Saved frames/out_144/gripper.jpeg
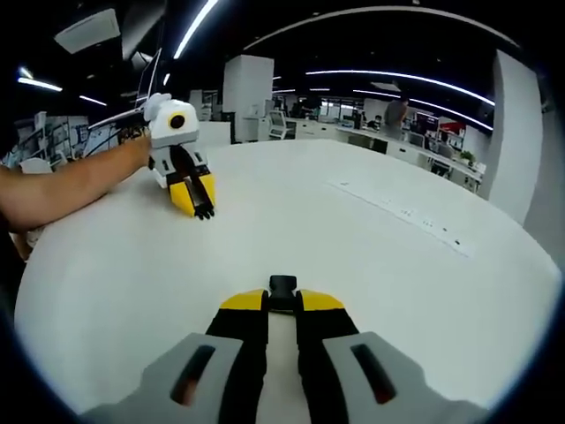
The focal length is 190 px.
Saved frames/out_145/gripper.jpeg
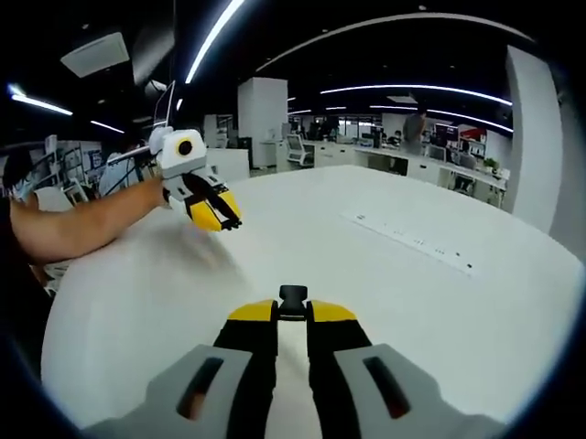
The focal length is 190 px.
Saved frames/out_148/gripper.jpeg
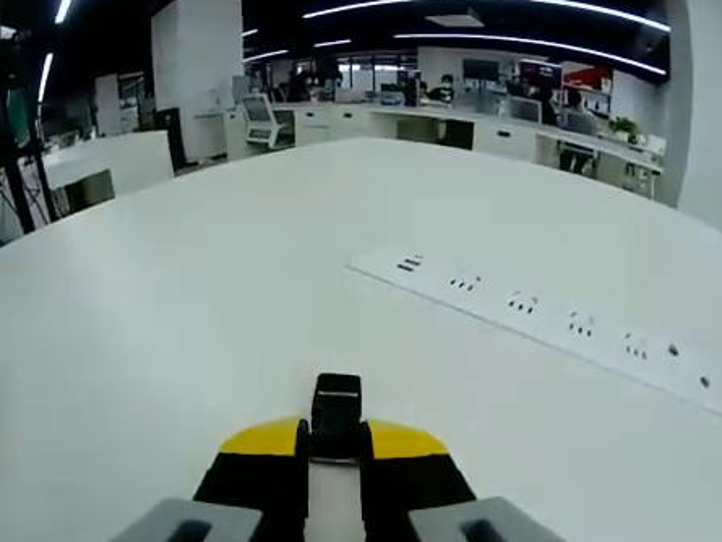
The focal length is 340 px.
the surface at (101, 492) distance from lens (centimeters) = 8.7
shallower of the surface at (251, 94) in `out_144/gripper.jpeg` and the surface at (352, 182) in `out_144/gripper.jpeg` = surface at (352, 182) in `out_144/gripper.jpeg`
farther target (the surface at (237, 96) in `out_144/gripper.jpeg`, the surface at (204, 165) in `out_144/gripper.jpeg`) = surface at (237, 96) in `out_144/gripper.jpeg`
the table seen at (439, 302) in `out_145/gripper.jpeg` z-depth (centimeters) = 15.3
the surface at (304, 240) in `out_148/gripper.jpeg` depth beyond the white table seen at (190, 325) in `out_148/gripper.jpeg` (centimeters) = 10.2
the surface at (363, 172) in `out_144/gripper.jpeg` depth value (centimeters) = 41.7
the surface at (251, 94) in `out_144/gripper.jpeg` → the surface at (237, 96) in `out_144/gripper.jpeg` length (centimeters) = 35.9
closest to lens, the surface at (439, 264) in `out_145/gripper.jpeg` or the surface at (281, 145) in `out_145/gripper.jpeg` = surface at (439, 264) in `out_145/gripper.jpeg`
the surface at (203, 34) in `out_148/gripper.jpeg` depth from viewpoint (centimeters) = 334.2
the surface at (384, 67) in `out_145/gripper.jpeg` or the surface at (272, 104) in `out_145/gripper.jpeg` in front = surface at (384, 67) in `out_145/gripper.jpeg`
